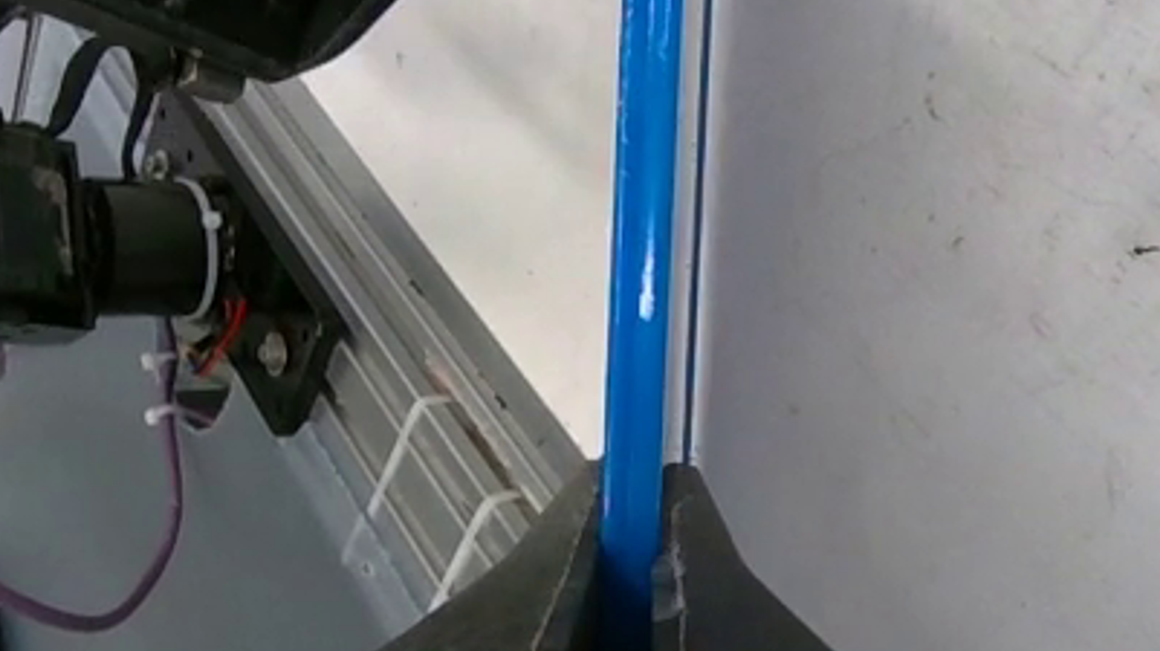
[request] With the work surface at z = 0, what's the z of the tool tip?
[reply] 14.0 centimeters
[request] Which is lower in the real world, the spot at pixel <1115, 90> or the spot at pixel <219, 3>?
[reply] the spot at pixel <1115, 90>
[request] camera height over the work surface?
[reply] 24.3 centimeters
